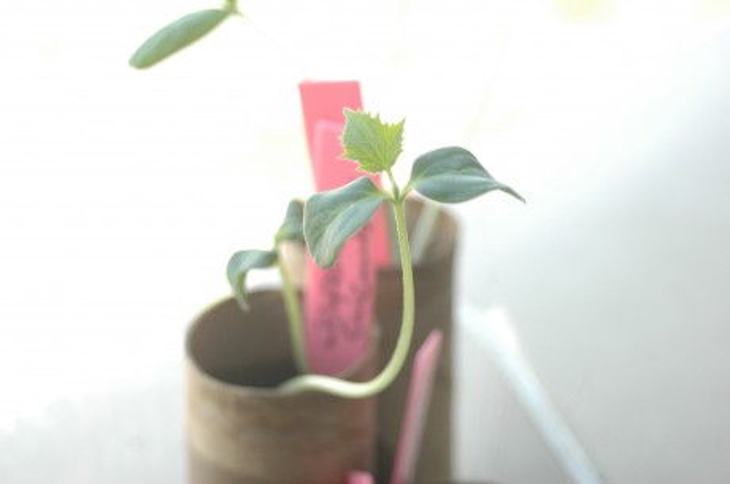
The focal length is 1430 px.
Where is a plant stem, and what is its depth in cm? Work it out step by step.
Position in the image: (399, 348)
Opposite edges: (341, 395), (403, 200)
Apparent span = √((403 - 341)² + (395 - 200)²) = 205 px
Physical span ≈ 4.9 cm
Distance from the camera = focal length × physical span / apparent span = 1430 × 4.9 / 205 = 34.2 cm
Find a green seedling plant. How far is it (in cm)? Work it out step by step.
Position in the image: (353, 215)
Opposite edges: (280, 389), (403, 119)
Apparent span = √((403 - 280)² + (389 - 119)²) = 297 px
Physical span ≈ 5.9 cm
Distance from the camera = focal length × physical span / apparent span = 1430 × 5.9 / 297 = 28.4 cm
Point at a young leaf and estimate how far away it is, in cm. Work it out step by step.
Position in the image: (453, 176)
Opposite edges: (413, 170), (524, 200)
Apparent span = √((524 - 413)² + (200 - 170)²) = 115 px
Physical span ≈ 2.3 cm
Distance from the camera = focal length × physical span / apparent span = 1430 × 2.3 / 115 = 28.6 cm
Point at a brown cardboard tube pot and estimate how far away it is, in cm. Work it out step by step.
Position in the image: (264, 413)
Opposite edges: (189, 329), (345, 481)
Apparent span = √((345 - 189)² + (481 - 329)²) = 218 px
Physical span ≈ 5.4 cm
Distance from the camera = focal length × physical span / apparent span = 1430 × 5.4 / 218 = 35.4 cm
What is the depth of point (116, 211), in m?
0.45
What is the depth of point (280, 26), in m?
0.47
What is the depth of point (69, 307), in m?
0.44
